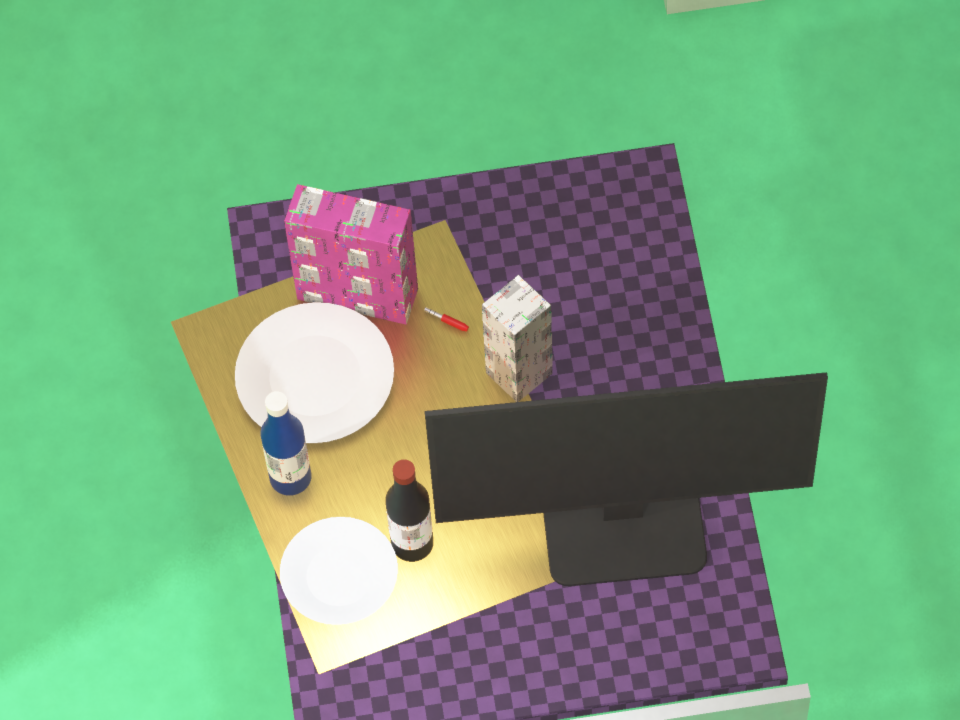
If I'm looking through this camera, how far away is the bottle near <285, 447>?
14.3 feet.
If I'm looking through this camera, how far away is the plate near <338, 570>?
14.5 feet.
If I'm looking through this camera, how far away is the plug near <448, 320>?
15.1 feet.
If I'm looking through this camera, how far away is the point at <517, 378>?
14.7 feet.
If I'm looking through this camera, how far away is the point at <755, 438>?
13.9 feet.
If I'm looking through this camera, how far away is the box near <352, 253>?
14.7 feet.
From where this photo was taken, how far away is the point at <674, 451>?
13.9 feet.
camera to the point at <240, 267> distance pls
15.3 feet.
